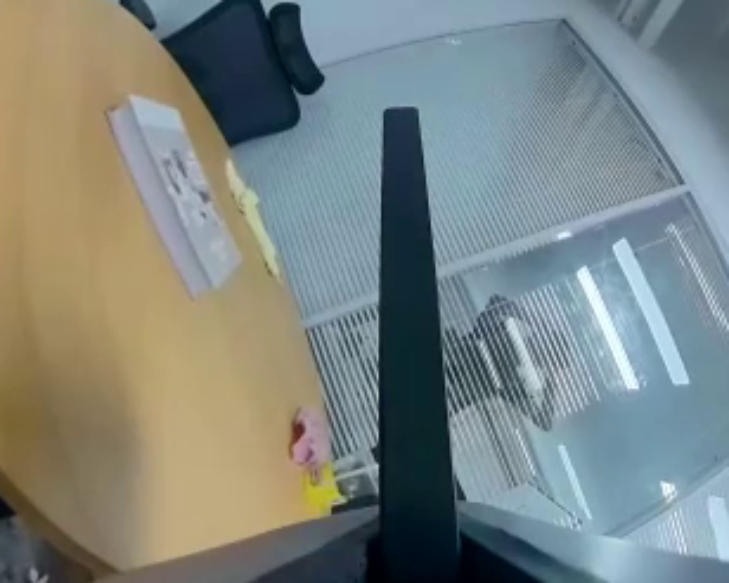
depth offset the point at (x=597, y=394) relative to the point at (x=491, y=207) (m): -0.21
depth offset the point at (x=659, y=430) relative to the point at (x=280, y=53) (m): -0.28
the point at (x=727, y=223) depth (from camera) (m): 1.09
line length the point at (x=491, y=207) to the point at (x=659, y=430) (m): 1.02
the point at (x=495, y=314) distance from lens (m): 1.14
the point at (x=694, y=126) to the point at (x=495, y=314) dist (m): 1.45
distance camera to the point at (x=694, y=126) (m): 1.23
